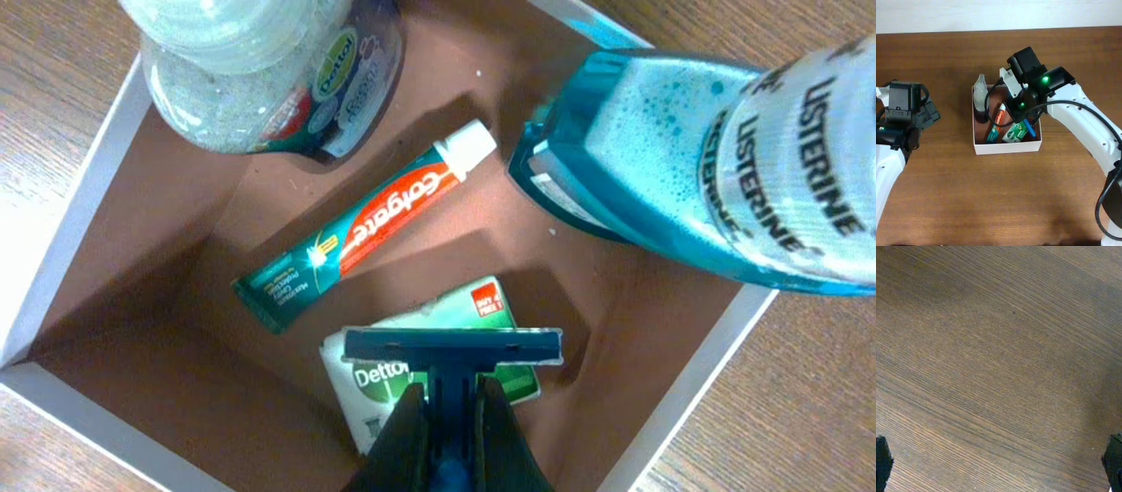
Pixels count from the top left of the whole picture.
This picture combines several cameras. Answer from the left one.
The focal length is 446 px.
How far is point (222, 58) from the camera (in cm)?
10.1
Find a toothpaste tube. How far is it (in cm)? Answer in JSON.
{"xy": [363, 226], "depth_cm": 20.4}
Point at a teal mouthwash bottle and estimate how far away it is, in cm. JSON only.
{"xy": [698, 164], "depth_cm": 7.7}
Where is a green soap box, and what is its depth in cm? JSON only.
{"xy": [473, 303], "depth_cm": 19.6}
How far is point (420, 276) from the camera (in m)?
0.223
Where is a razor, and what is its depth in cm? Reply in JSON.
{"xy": [451, 348], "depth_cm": 8.4}
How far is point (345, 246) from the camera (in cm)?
20.6
